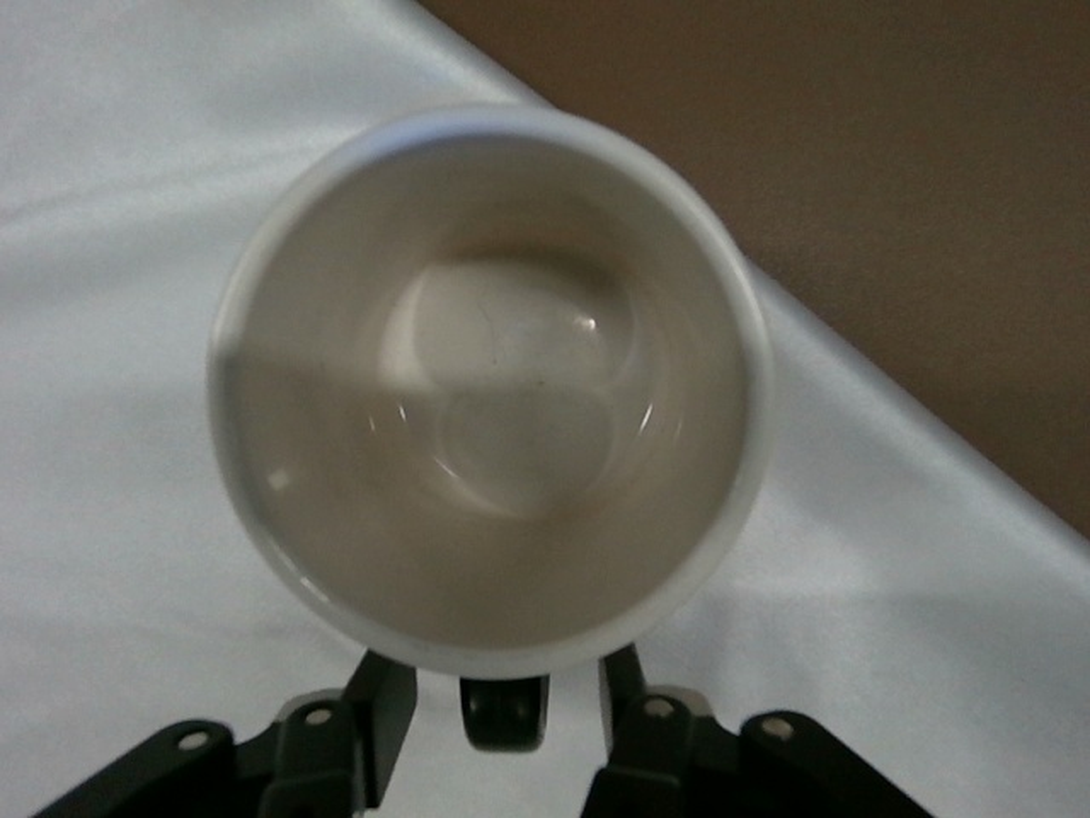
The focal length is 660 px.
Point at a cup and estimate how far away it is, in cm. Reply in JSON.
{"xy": [489, 358], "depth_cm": 18.5}
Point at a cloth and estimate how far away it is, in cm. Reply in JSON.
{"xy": [898, 597], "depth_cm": 19.1}
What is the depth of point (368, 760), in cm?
12.2
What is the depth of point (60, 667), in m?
0.219
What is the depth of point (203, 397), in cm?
21.2
